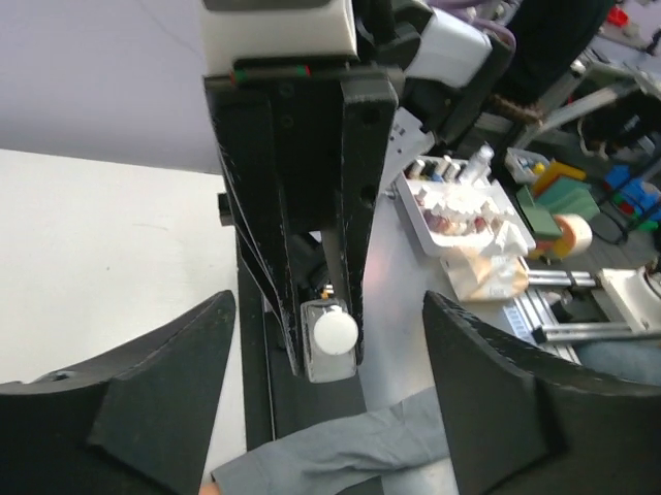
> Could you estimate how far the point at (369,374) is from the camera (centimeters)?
59.9 centimeters
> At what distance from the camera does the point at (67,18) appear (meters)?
0.552 meters
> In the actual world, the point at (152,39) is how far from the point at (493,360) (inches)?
26.8 inches
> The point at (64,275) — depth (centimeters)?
54.0 centimeters
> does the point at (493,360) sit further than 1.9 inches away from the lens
yes
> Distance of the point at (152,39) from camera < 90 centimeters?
yes
